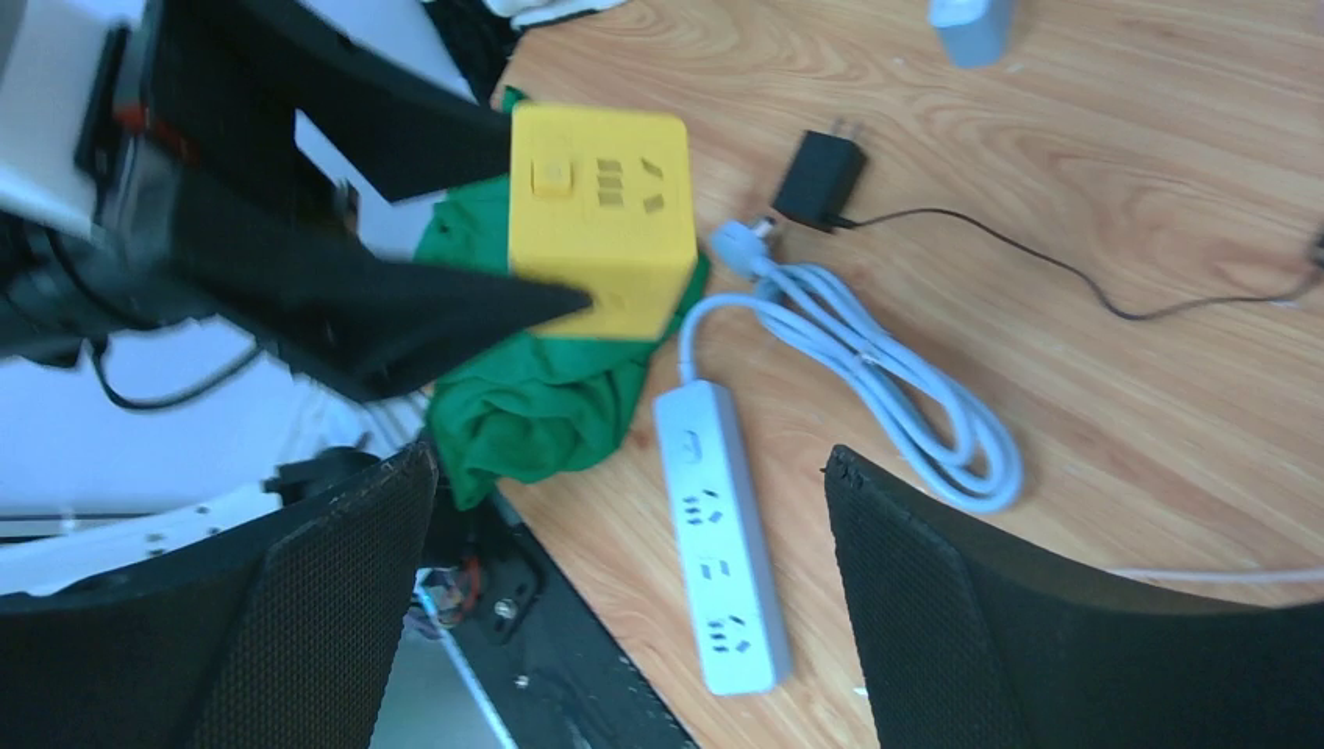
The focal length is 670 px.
When painting this scene from back to front, would the power strip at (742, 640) be painted before the yellow cube at (605, 237)?
Yes.
If the image were flipped only top to bottom, which side of the yellow cube at (605, 237) would the black plug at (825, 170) be on, right or left?
Right.
If the image is rotated 180 degrees, which side of the black plug does the yellow cube at (605, 237) end up on: left or right?
Right.
Measuring in pixels up from the bottom edge of the photo, is the power strip at a greater height than the black plug?
No.
Trimming the image from the top edge downward, which of the yellow cube at (605, 237) or the power strip stays visible longer?
The power strip.
